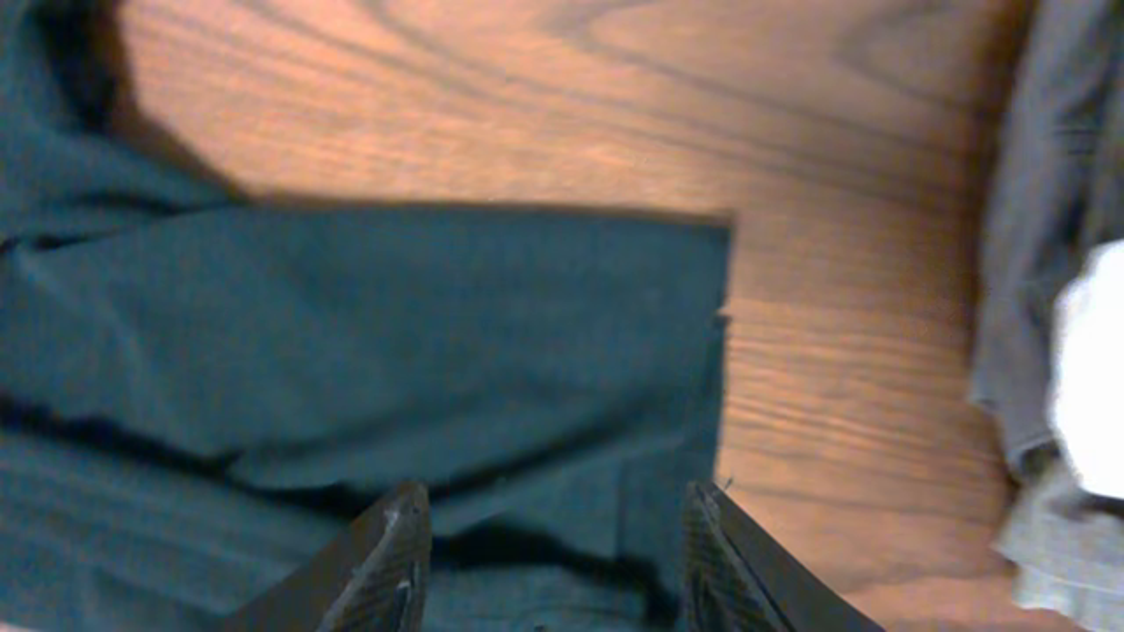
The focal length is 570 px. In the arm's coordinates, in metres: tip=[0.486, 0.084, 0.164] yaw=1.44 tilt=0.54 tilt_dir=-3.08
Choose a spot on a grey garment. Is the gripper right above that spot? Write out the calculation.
Grey garment: at (1044, 186)
Going straight down, the gripper lands at: (599, 424)
Gap right in the picture ≈ 0.158 m
Gap up in the picture ≈ 0.089 m
Picture right, in the arm's axes = (cos(yaw), sin(yaw)) = (cos(1.44), sin(1.44)) = (0.130, 0.991)
Picture up, in the arm's axes = (-sin(yaw), cos(yaw)) = (-0.991, 0.130)
Move = gap right * picture right + gap up * picture up = 0.158 * (0.130, 0.991) + 0.089 * (-0.991, 0.130) = (-0.068, 0.168) m
Goal = tip + move = (0.486, 0.084) + (-0.068, 0.168) = (0.418, 0.252) m
Distance to move = sqrt((-0.068)^2 + 0.168^2) = 0.181 m
Lined up (within 0.02 m)? 0.181 >= 0.02, so no
